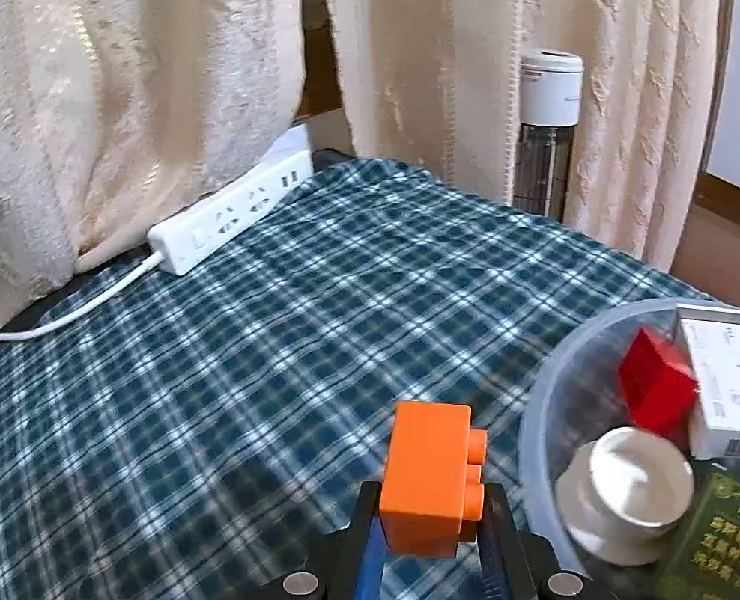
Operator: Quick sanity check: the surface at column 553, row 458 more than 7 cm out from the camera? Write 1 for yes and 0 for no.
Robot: 1
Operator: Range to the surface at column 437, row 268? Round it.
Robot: ~33 cm.
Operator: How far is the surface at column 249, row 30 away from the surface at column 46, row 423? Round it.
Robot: ~33 cm.
